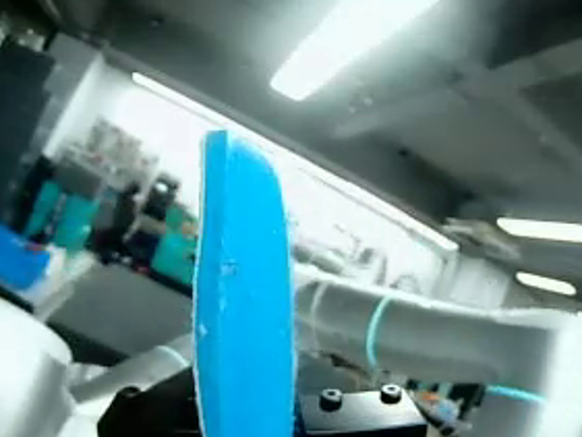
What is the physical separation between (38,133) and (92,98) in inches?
99.47

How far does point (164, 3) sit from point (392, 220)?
3328 mm

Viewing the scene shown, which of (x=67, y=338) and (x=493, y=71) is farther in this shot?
(x=493, y=71)

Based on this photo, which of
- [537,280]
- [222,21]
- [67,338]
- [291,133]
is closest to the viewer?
[67,338]

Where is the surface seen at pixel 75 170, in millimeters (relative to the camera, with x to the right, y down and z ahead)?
(-1067, -229, 1983)

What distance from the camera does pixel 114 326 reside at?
1.446m

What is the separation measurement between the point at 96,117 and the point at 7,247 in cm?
302.6

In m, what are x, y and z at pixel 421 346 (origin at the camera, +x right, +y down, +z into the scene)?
(0.147, 0.144, 0.463)

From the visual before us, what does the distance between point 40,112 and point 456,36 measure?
252.0cm

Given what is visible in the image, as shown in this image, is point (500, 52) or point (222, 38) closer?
point (500, 52)

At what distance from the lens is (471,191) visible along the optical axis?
14.885 feet

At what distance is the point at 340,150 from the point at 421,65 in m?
1.586

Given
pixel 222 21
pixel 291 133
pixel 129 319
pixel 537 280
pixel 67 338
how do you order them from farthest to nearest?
1. pixel 537 280
2. pixel 291 133
3. pixel 222 21
4. pixel 129 319
5. pixel 67 338

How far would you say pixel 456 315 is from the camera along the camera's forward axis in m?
0.453

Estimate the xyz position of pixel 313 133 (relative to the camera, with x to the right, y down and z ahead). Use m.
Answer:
(0.236, -0.858, 4.388)

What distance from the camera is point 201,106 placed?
4233 millimetres

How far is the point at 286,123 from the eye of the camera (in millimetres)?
4326

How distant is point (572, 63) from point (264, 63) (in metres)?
2.829

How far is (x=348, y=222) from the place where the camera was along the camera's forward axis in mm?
4749

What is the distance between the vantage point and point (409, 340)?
0.477m

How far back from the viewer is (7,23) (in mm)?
3372

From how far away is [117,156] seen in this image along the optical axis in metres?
3.977

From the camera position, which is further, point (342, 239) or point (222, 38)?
point (342, 239)
